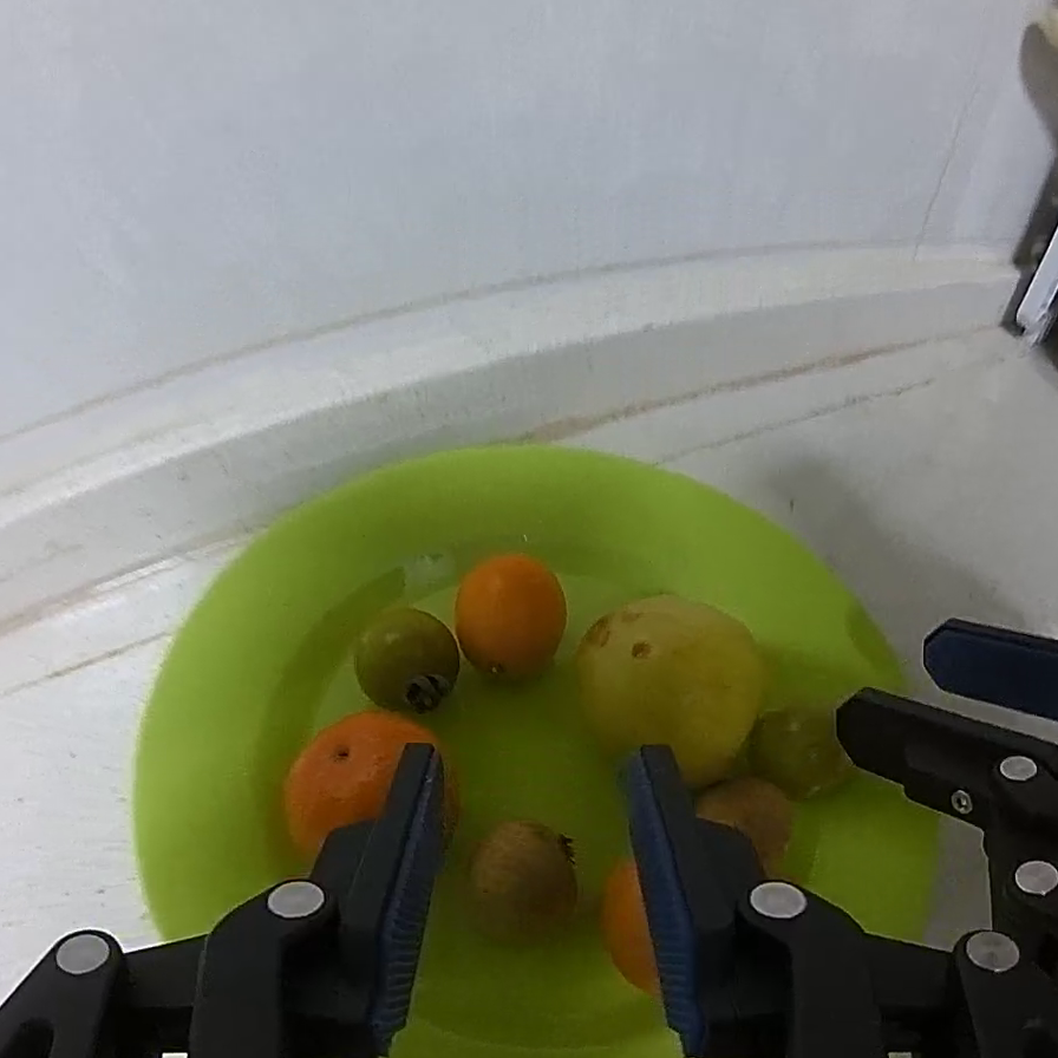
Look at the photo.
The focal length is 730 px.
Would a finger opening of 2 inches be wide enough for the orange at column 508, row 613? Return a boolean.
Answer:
True
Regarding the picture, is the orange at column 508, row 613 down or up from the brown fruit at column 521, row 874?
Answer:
up
